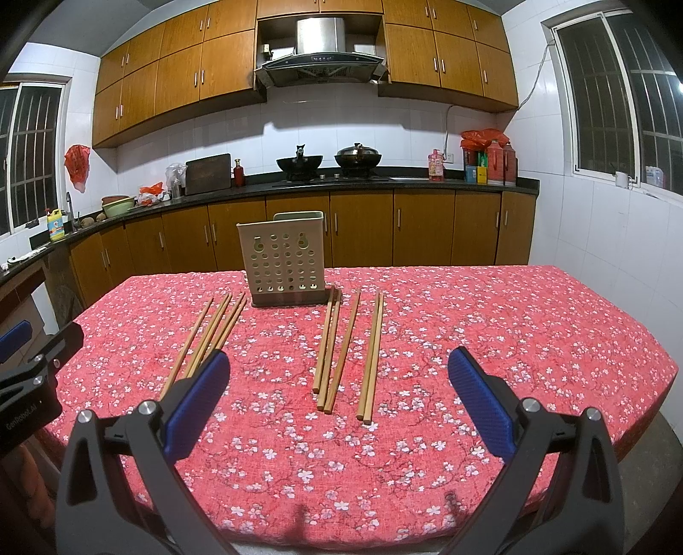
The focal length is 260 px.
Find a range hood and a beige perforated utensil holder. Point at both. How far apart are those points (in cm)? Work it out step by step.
Range hood: pixel (321, 58), depth ≈ 122.3 cm
Beige perforated utensil holder: pixel (283, 253), depth ≈ 39.5 cm
Offset in the image plane ≈ 135.1 cm
Depth offset = 122.3 − 39.5 = 82.8 cm
Straight-line distance = √(offset in the image plane² + depth offset²) = √(135.1² + 82.8²) = 158.5 cm
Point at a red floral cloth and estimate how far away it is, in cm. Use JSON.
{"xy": [276, 471], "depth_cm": 16.7}
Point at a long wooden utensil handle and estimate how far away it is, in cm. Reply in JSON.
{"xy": [354, 307], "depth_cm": 40.9}
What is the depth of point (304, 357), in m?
0.307
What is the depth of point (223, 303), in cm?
43.8
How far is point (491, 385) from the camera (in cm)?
7.8
